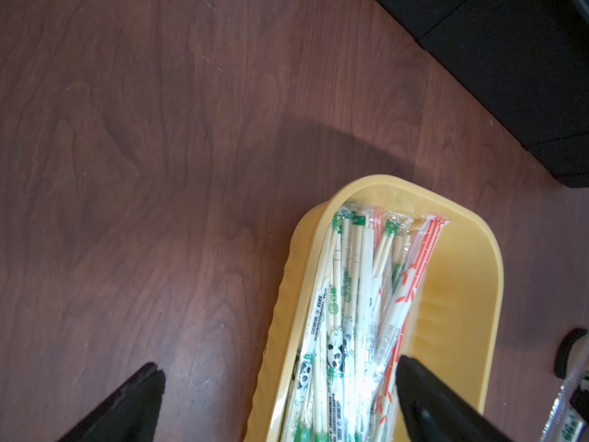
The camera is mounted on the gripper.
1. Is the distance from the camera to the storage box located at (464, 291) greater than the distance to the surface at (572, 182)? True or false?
False.
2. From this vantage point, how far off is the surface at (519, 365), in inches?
About 11.8 in.
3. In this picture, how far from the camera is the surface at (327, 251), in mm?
About 179 mm.
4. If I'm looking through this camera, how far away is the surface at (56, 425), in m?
About 0.140 m.
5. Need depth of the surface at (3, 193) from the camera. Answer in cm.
About 13.2 cm.
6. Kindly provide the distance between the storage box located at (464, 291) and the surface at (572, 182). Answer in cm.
About 25.6 cm.
